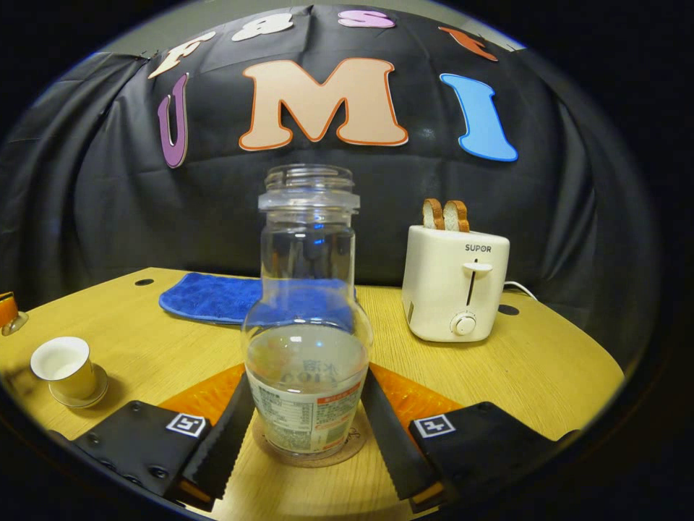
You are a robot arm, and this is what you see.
Q: How far away from the viewer does the towel near column 206, row 298 sit?
A: It's about 29.7 cm away.
Q: For this photo, is the surface at column 350, row 379 or the toaster near column 455, row 282 closer to the camera?
A: the surface at column 350, row 379
Q: Work out how far the surface at column 416, row 244 is from the camera's viewpoint.
A: About 30.2 cm.
Q: Please report the distance between the lens and the surface at column 210, row 150.
A: Around 39.5 cm.
